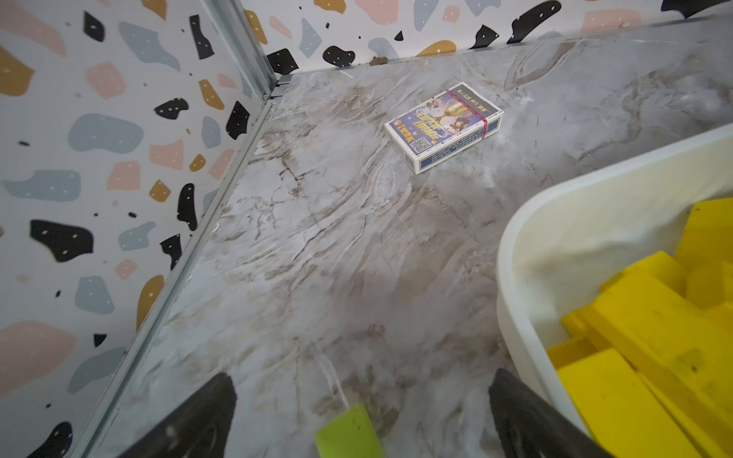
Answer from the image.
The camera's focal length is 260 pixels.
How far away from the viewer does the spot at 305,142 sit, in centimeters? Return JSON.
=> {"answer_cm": 28.0}
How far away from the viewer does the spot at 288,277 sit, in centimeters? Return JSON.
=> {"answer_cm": 20.4}
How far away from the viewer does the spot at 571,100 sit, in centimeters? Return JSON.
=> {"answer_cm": 22.4}
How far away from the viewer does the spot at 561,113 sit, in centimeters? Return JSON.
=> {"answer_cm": 21.9}
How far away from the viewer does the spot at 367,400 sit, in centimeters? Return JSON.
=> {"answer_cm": 15.2}
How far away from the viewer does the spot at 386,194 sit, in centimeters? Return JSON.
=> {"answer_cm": 22.1}
